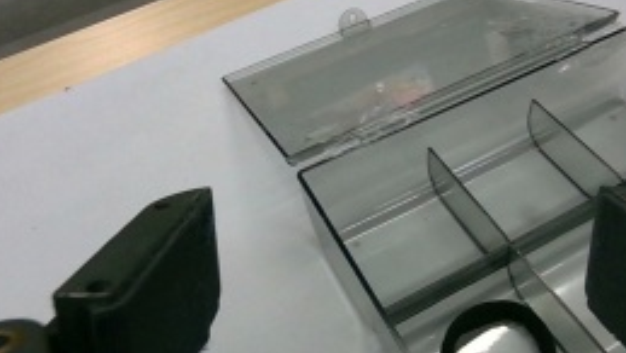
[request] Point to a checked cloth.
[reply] Not in view
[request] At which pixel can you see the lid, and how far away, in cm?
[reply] (419, 68), 30.4 cm
